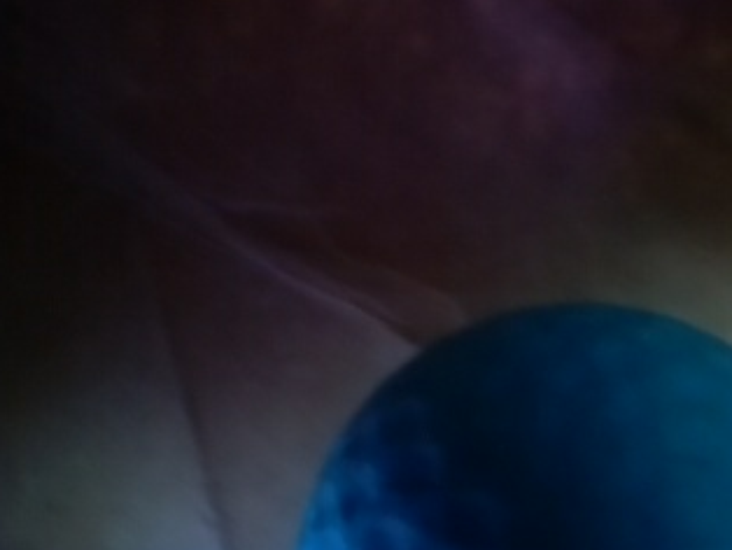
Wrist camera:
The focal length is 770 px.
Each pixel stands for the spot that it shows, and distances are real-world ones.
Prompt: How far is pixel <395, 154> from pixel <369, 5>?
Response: Roughly 2.0 cm.

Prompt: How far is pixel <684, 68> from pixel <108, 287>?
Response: Roughly 8.1 cm.

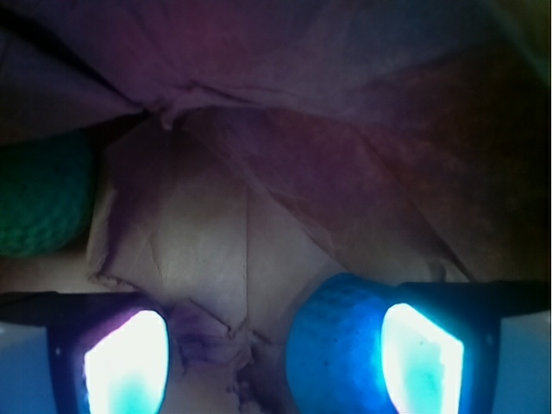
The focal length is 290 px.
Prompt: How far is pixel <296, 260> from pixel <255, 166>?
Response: Roughly 4.0 cm.

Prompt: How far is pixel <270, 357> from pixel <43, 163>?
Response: Roughly 9.7 cm.

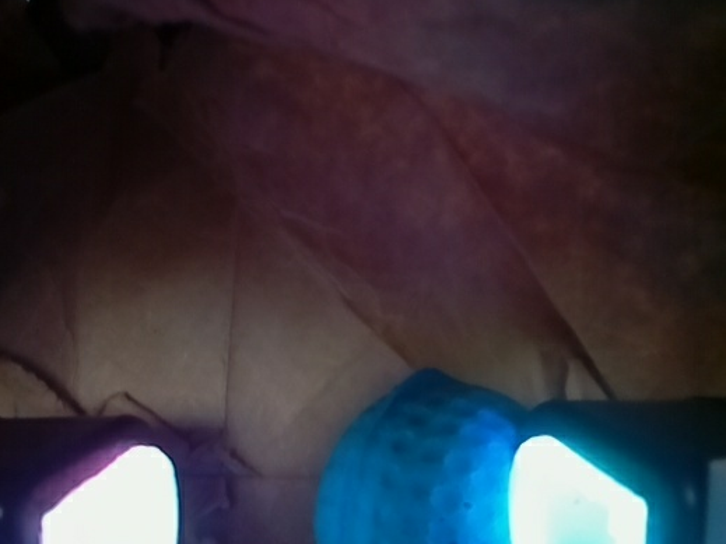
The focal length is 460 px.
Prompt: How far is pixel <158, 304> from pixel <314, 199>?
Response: Roughly 4.3 cm.

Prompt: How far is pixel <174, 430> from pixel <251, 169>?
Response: Roughly 6.2 cm.

